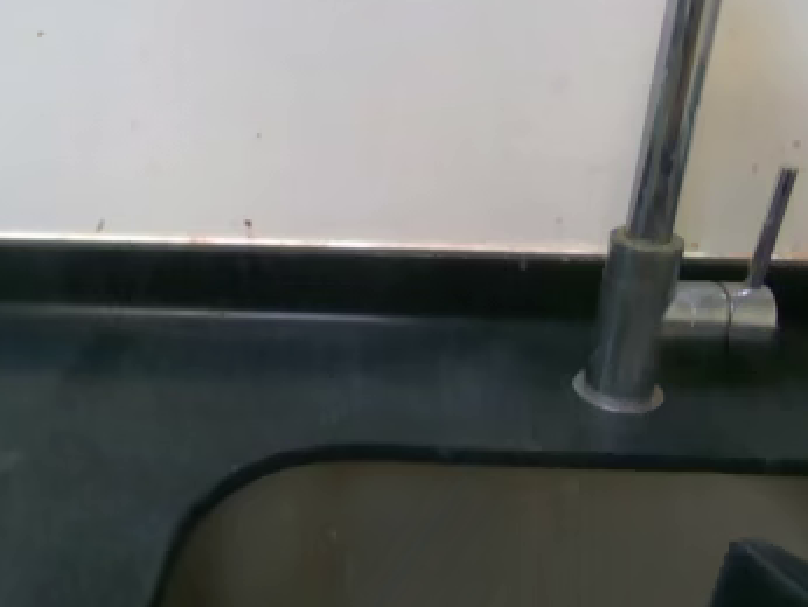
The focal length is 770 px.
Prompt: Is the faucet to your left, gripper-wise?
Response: no

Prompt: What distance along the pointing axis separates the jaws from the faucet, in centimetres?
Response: 27.1

